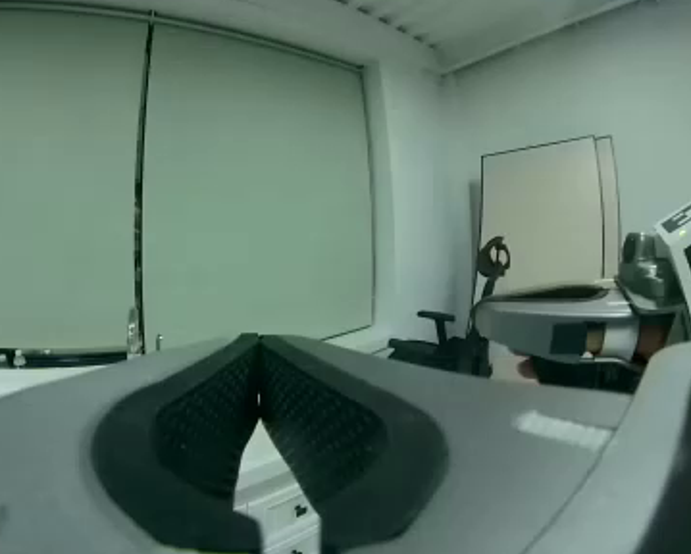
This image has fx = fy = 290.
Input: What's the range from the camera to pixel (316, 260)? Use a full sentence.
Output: The z-distance from the camera to pixel (316, 260) is 1.96 m.
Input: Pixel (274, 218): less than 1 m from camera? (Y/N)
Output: N
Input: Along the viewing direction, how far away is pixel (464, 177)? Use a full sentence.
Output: The depth of pixel (464, 177) is 2.65 m.
